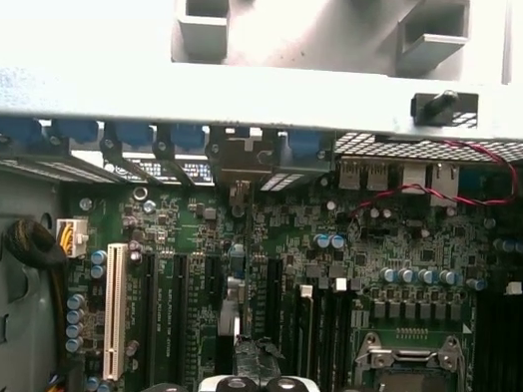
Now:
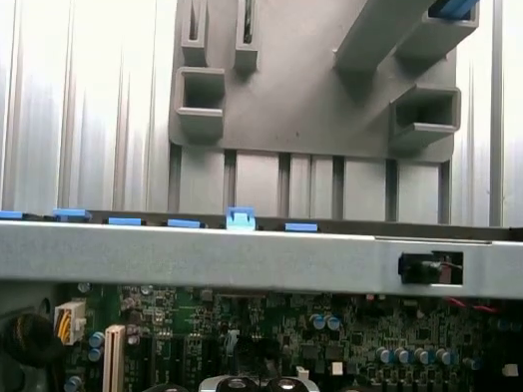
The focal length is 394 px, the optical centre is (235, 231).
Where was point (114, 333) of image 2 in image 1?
[116, 248]
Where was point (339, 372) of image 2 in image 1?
[343, 288]
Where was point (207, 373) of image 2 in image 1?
[209, 292]
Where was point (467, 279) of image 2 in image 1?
[482, 123]
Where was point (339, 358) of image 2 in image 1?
[343, 276]
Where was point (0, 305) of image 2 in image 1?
[1, 203]
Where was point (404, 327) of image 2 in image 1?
[409, 248]
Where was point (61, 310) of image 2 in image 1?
[63, 223]
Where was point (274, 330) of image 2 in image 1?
[278, 250]
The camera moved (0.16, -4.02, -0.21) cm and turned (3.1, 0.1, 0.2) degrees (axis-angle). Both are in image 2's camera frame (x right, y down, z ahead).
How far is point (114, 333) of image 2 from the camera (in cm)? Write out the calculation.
Same point in image 1: (116, 248)
Lens distortion: small
Corrected for the turn = (116, 248) rotated by (-3.1, -0.1, -0.2) degrees = (115, 270)
Parallax in y = 270 - 333 = -63 px
Pixels from centre = 270 - 231 = 39 px
Depth = (focal length × move down - pixels from centre × move ahead) / parallax = (394 × (-4.02) - 39 × (-0.21)) / (-63) = (-1583.88 - (-8.19)) / (-63) = -1575.69 / (-63) = 25.0 cm
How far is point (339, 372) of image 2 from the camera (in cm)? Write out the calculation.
Same point in image 1: (343, 288)
Lens distortion: small
Corrected for the turn = (343, 288) rotated by (-3.1, -0.1, -0.2) degrees = (344, 310)
Parallax in y = 310 - 372 = -62 px
Pixels from centre = 310 - 231 = 79 px
Depth = (focal length × move down - pixels from centre × move ahead) / parallax = (394 × (-4.02) - 79 × (-0.21)) / (-62) = (-1583.88 - (-16.59)) / (-62) = -1567.29 / (-62) = 25.3 cm
